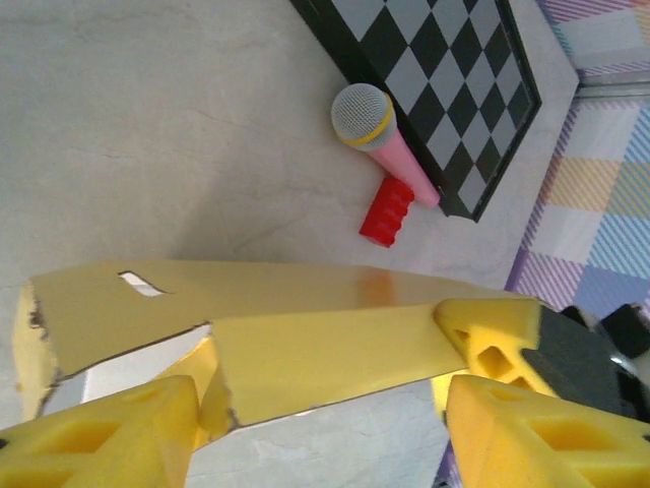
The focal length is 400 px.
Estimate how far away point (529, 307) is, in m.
0.15
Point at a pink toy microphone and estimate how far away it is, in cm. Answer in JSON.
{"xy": [364, 121], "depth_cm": 31.5}
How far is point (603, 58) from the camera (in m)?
0.61
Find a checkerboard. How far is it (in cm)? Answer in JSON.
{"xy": [448, 58], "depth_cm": 36.4}
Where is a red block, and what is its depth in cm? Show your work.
Pixel: (382, 224)
Edges: (374, 242), (401, 182)
Size in the image = sqrt((401 - 374)**2 + (242 - 182)**2) = 66 px
Physical size ~ 6.5 cm
Distance = focal length * physical size / size in the image = 400 * 6.5 / 66 = 39.4 cm
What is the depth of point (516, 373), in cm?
13.3
